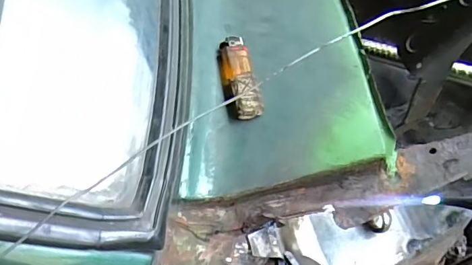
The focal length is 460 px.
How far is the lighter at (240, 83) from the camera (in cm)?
38.1
